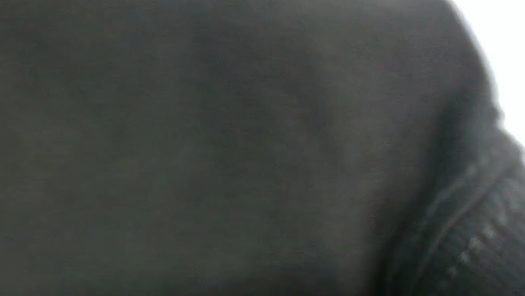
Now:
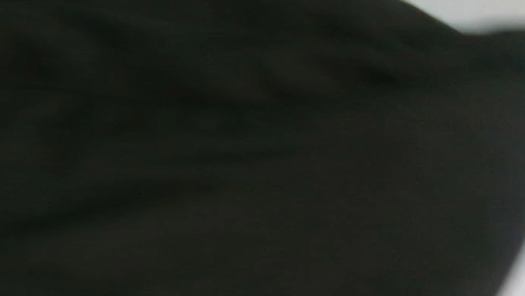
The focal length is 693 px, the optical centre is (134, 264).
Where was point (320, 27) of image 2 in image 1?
out of view
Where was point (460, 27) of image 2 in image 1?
out of view
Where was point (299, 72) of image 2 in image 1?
out of view
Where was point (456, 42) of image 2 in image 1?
out of view
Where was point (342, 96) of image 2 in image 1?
out of view
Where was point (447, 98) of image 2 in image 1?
out of view
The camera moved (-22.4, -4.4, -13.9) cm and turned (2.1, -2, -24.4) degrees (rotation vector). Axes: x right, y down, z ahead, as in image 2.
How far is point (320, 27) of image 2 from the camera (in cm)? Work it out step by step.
In image 1: out of view, so can't triangulate
Estimated depth ≈ 27.3 cm
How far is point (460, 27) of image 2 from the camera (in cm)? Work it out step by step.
In image 1: out of view, so can't triangulate
Estimated depth ≈ 27.6 cm
